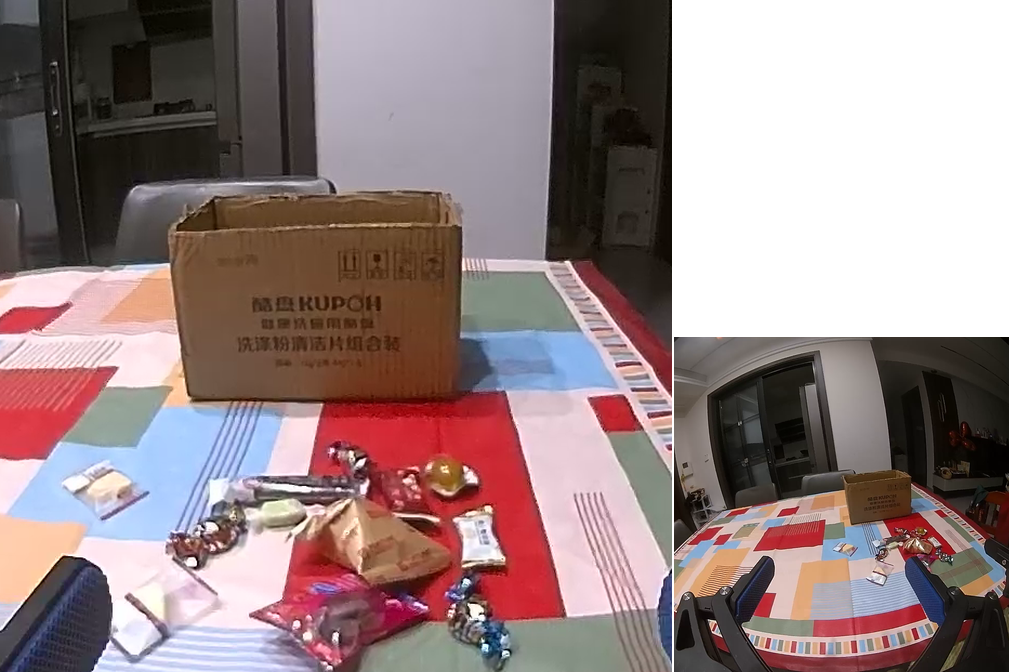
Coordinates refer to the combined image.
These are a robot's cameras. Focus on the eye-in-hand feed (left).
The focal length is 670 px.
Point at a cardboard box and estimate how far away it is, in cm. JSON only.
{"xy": [316, 304], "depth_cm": 52.6}
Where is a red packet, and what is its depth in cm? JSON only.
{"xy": [342, 615], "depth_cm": 32.1}
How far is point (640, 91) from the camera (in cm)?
346.7
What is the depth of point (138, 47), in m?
3.601
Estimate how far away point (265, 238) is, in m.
0.503
